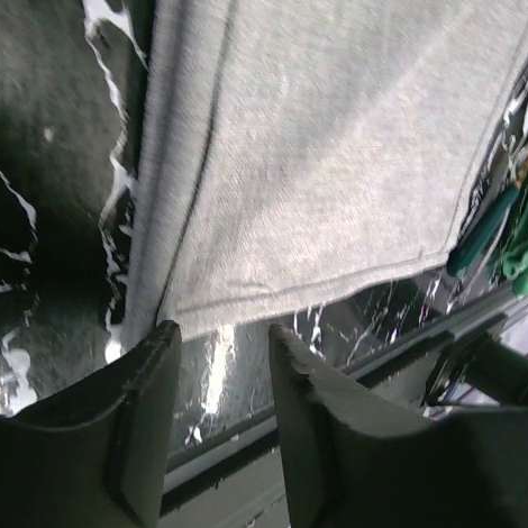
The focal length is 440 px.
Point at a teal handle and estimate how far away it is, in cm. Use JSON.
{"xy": [483, 230], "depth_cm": 33.7}
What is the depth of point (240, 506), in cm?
28.2
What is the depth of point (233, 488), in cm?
26.4
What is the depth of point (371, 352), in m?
0.32
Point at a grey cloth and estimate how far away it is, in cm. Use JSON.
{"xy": [319, 129], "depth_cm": 16.7}
